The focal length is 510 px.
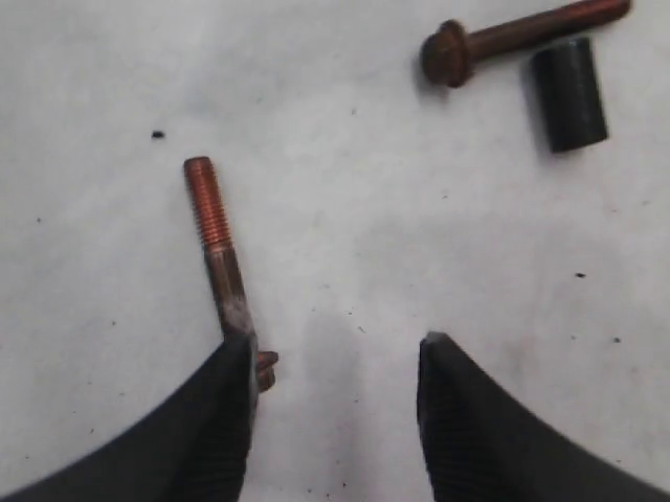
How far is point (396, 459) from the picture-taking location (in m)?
0.19

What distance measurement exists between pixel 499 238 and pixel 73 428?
0.530 feet

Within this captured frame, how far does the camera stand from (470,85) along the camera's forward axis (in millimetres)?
181

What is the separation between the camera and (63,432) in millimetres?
172

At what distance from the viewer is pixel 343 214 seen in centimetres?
17.9

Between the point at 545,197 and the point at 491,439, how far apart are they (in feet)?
0.44

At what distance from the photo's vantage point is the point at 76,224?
0.17 m

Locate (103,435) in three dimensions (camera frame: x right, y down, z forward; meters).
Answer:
(-0.080, 0.070, 0.174)

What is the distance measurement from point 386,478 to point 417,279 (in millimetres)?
75

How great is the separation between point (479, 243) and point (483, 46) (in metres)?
0.07

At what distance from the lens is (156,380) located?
0.17 meters

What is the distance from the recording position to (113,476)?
62 millimetres

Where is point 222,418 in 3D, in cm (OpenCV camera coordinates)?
(-1.9, 3.0, 8.2)

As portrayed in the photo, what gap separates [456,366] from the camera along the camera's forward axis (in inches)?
3.89

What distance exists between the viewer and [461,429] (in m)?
0.09

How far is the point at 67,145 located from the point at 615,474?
165 millimetres

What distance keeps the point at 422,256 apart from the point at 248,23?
9.9cm

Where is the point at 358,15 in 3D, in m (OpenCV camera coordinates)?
(0.006, -0.071, 0.172)
